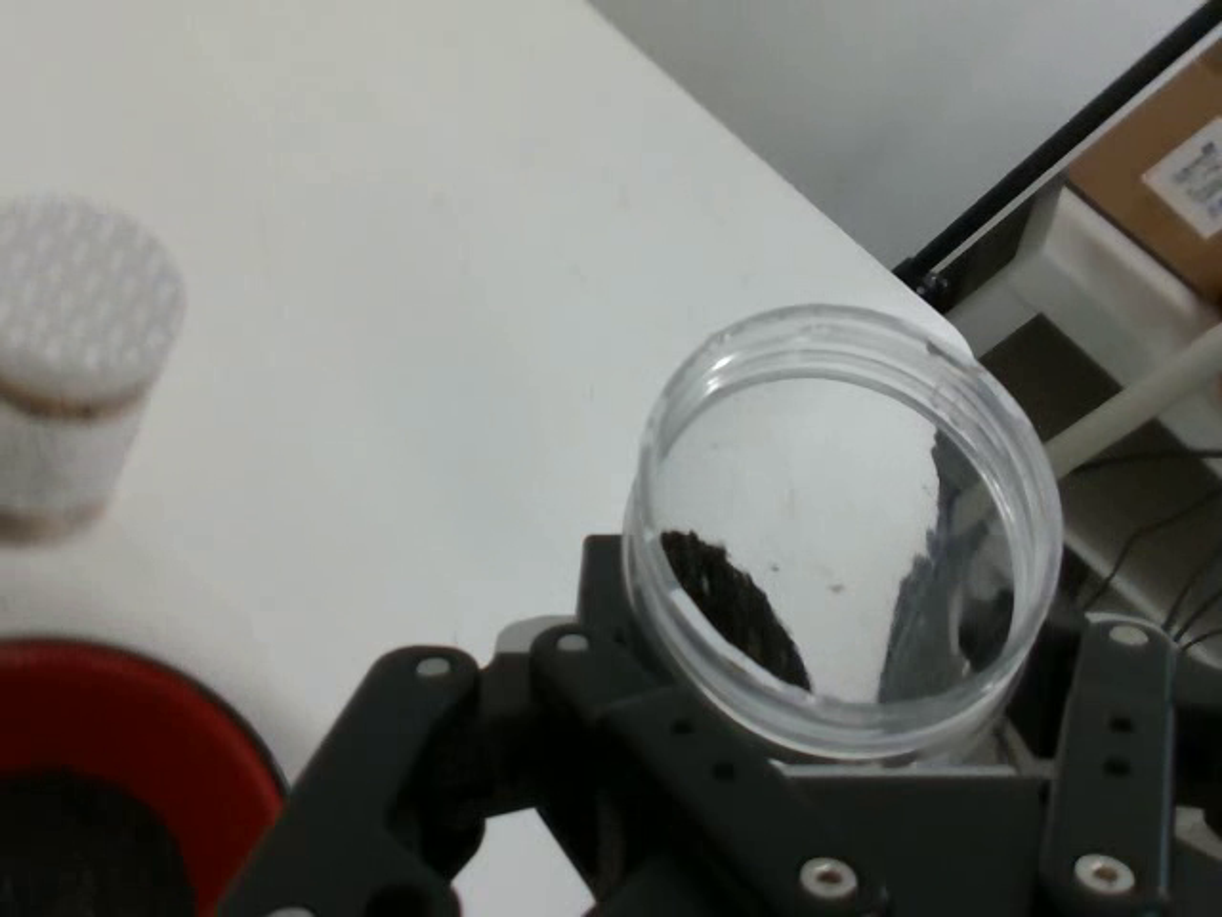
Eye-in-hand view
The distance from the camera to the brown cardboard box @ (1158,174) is 123.7 centimeters.
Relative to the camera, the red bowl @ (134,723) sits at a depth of 37.0 centimeters.
